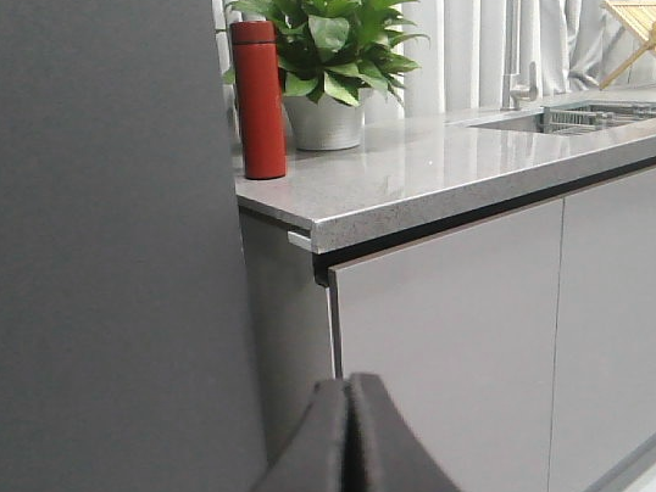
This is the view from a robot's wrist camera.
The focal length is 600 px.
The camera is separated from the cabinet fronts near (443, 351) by 92.9 centimeters.
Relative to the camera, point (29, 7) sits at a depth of 52.9 centimeters.
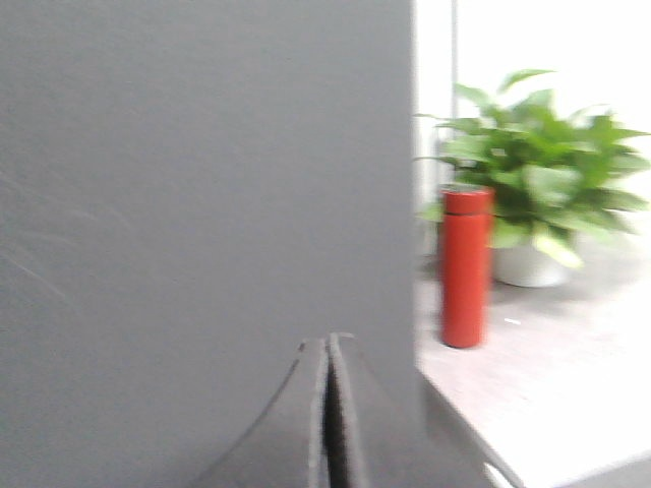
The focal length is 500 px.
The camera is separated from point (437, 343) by 76.8 centimeters.
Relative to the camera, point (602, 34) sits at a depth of 108.1 centimeters.
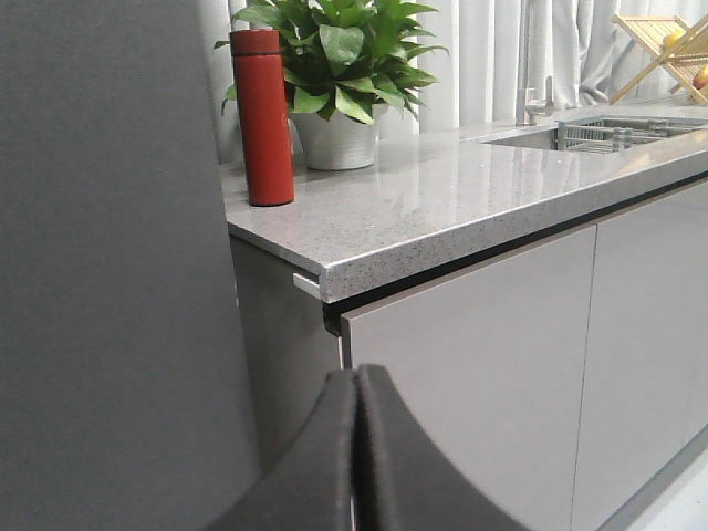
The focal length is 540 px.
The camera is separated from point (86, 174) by 44.5 centimeters.
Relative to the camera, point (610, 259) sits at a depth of 93.2 centimeters.
